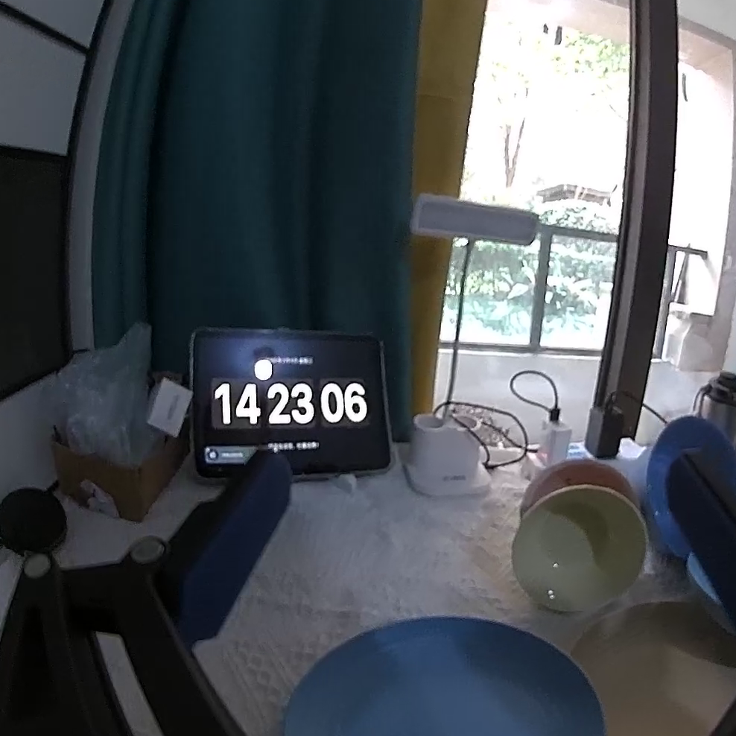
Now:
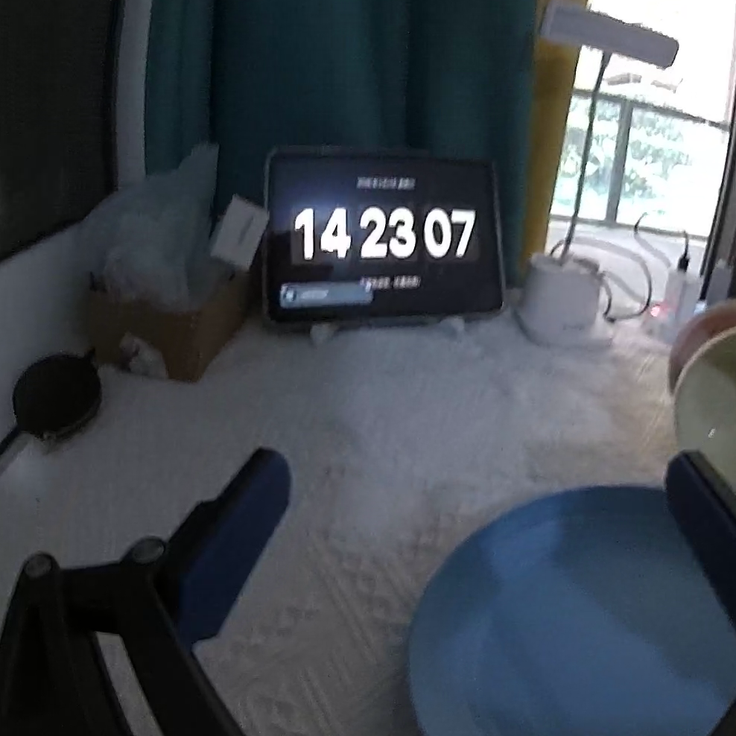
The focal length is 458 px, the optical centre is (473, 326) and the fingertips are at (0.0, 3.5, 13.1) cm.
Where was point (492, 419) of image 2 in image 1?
[370, 561]
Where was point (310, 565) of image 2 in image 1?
[224, 665]
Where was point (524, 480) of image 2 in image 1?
[389, 610]
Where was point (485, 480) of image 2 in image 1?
[357, 609]
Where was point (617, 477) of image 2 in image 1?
[468, 609]
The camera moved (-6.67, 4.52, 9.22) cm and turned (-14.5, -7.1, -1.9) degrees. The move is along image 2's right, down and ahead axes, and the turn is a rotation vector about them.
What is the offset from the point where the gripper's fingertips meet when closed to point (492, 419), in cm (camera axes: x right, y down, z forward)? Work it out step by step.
In image 1: (370, 561)
Lens distortion: too large to triangulate
Depth ≈ 34.3 cm
Right of the camera ≈ 1.5 cm
Down from the camera ≈ 7.1 cm
From the fingertips = (right, down, depth) − fingertips = (1.5, 7.1, 34.3) − (0.0, 3.5, 13.1) = (1.5, 3.6, 21.2) cm
Between the fingers? no
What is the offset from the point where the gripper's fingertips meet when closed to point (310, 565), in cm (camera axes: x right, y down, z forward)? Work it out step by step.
In image 1: (224, 665)
Lens distortion: too large to triangulate
Depth ≈ 20.5 cm
Right of the camera ≈ -8.5 cm
Down from the camera ≈ 12.5 cm
From the fingertips = (right, down, depth) − fingertips = (-8.5, 12.5, 20.5) − (0.0, 3.5, 13.1) = (-8.5, 9.0, 7.4) cm
Between the fingers? no
